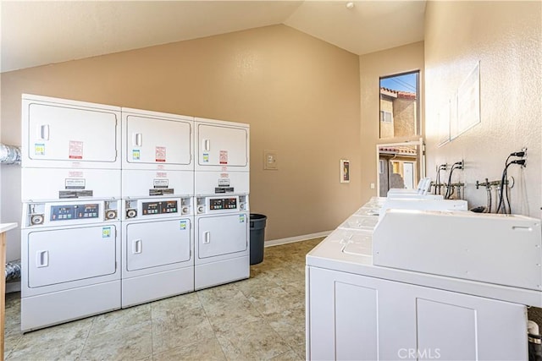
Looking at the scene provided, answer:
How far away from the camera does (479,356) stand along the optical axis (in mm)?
869

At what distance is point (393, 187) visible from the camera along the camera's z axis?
6738 millimetres

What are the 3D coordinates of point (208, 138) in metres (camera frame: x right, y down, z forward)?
(-0.74, -0.50, 3.00)

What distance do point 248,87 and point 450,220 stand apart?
13.8ft

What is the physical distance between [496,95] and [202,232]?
9.27ft

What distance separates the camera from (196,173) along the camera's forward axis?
293 centimetres

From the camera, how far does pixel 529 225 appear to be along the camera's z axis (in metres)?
0.83

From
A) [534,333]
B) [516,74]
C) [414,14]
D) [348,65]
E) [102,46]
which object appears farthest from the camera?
[348,65]

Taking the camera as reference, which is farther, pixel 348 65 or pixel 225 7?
pixel 348 65

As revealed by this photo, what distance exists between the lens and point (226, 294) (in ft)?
9.34

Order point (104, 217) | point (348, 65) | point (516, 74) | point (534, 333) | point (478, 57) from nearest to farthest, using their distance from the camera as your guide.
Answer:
point (534, 333), point (516, 74), point (478, 57), point (104, 217), point (348, 65)

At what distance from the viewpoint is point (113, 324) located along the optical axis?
224 cm

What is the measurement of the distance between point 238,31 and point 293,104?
1.64 meters

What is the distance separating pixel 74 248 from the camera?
7.48 ft

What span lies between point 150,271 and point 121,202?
2.55ft

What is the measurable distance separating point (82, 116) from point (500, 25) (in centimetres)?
318

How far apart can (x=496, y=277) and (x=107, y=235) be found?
2.81 m

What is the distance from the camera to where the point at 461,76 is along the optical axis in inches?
92.7

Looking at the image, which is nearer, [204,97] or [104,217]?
[104,217]

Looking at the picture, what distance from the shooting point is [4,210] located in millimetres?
2637

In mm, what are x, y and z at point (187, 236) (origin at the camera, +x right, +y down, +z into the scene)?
(-940, 630, 2859)

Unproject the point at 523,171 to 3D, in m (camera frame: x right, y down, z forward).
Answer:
(1.26, -0.05, 1.27)

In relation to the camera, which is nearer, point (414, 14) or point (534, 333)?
point (534, 333)
